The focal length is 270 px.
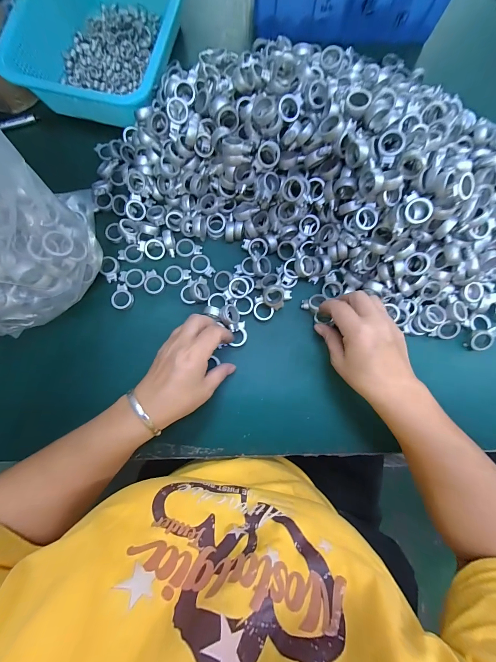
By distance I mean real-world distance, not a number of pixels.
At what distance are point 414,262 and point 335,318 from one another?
138 mm

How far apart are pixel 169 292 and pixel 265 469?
24.7 centimetres

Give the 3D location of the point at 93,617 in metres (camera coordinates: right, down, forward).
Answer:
(-0.078, 0.145, 0.139)

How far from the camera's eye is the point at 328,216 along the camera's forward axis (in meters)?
0.338

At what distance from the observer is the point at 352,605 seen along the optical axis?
0.581 ft

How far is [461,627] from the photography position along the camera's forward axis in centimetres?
19.2

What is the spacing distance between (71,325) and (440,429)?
0.433 m

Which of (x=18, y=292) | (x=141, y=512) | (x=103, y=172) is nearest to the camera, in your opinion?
(x=141, y=512)

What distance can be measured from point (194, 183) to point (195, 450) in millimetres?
330

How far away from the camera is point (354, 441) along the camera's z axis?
1.088 feet

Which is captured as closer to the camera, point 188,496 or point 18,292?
point 188,496

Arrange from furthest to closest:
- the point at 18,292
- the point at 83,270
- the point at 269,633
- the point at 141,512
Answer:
1. the point at 83,270
2. the point at 18,292
3. the point at 141,512
4. the point at 269,633

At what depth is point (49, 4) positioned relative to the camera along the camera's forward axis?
38.6 centimetres

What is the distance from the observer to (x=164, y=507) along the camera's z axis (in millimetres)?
214

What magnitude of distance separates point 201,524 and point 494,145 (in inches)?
20.09

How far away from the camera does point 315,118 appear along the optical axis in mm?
310

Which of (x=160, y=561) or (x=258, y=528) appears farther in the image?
(x=258, y=528)

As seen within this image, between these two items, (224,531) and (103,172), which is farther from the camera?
(103,172)

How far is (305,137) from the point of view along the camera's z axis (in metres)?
0.305

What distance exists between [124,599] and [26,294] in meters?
0.272

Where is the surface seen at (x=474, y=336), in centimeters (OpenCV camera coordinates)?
(28.8, 0.7, 34.8)

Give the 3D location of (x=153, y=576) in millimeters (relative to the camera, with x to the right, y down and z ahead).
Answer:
(-57, 150, 167)

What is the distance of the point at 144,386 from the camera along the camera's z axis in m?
0.274
